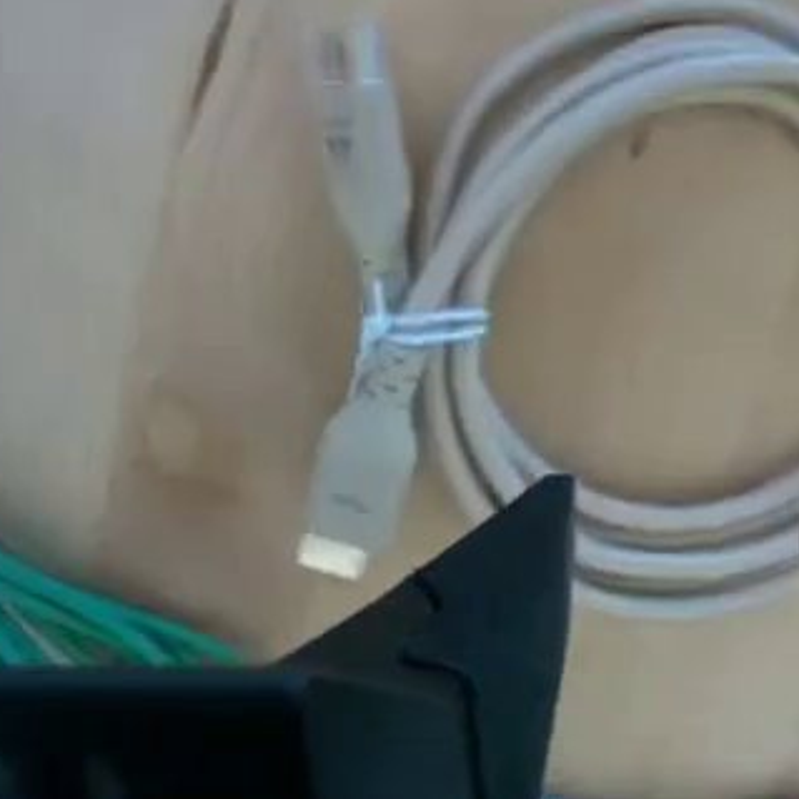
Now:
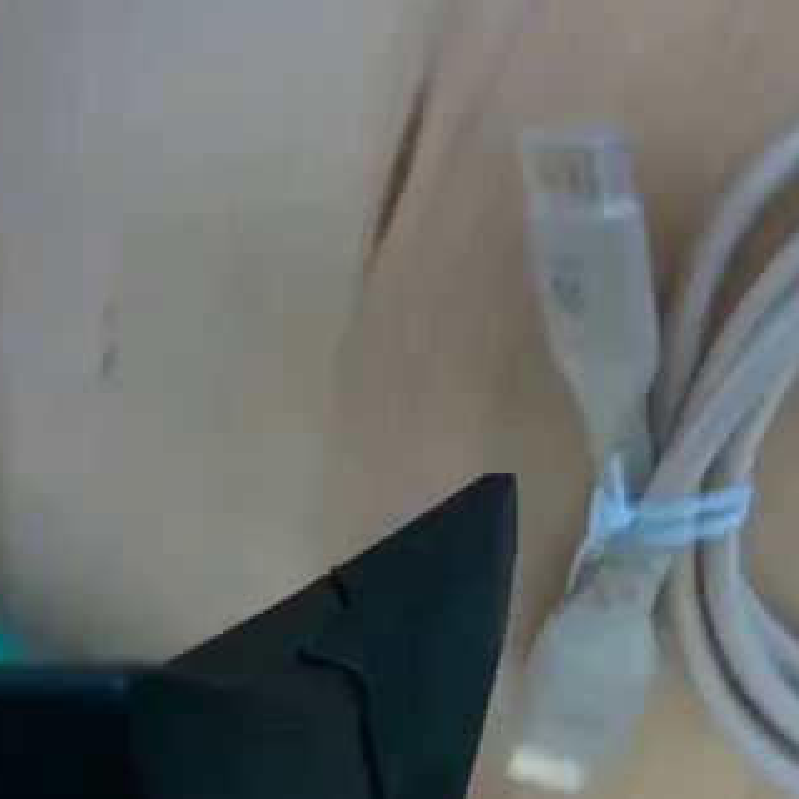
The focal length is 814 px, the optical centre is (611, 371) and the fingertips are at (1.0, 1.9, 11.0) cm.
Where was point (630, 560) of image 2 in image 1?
[390, 361]
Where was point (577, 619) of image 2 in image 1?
[348, 413]
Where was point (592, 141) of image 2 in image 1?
[358, 30]
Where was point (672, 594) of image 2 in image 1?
[426, 393]
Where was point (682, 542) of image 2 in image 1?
[433, 346]
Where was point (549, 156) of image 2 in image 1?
[325, 40]
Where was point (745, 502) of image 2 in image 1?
[484, 321]
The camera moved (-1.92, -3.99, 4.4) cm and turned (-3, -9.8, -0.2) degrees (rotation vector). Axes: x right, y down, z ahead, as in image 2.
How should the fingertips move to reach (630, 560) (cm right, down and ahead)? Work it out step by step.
In image 1: (390, 361)
Lens distortion: small
Corrected for the turn = (390, 361) rotated by (3, 9.8, 0.2) degrees = (534, 319)
Shift in y = 319 - 560 = -241 px
Pixels from centre = 319 - 371 = -52 px
Depth = (focal length * move down - pixels from centre * move ahead) / shift = (814 * (-3.99) - (-52) * 4.4) / (-241) = (-3247.86 - (-228.8)) / (-241) = -3019.06 / (-241) = 12.5 cm
Right of the camera = (x - centre x) * depth / focal length = (630 - 611) * 12.5 / 814 = 0.3 cm
Down from the camera = (y - centre y) * depth / focal length = (560 - 371) * 12.5 / 814 = 2.9 cm
From the fingertips = (right, down, depth) - fingertips = (0.3, 2.9, 12.5) - (1.0, 1.9, 11.0) = (-0.7, 1.0, 1.5) cm
If I closed now, would that point be between the fingertips? maybe
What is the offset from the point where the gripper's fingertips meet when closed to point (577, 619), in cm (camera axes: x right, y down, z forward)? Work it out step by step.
In image 1: (348, 413)
Lens distortion: small
Corrected for the turn = (348, 413) rotated by (3, 9.8, 0.2) degrees = (495, 369)
Shift in y = 369 - 619 = -250 px
Pixels from centre = 369 - 371 = -2 px
Depth = (focal length * move down - pixels from centre * move ahead) / shift = (814 * (-3.99) - (-2) * 4.4) / (-250) = (-3247.86 - (-8.8)) / (-250) = -3239.06 / (-250) = 13.0 cm
Right of the camera = (x - centre x) * depth / focal length = (577 - 611) * 13.0 / 814 = -0.5 cm
Down from the camera = (y - centre y) * depth / focal length = (619 - 371) * 13.0 / 814 = 4.0 cm
From the fingertips = (right, down, depth) - fingertips = (-0.5, 4.0, 13.0) - (1.0, 1.9, 11.0) = (-1.5, 2.1, 2.0) cm
If I closed now, would that point be between the fingertips? no
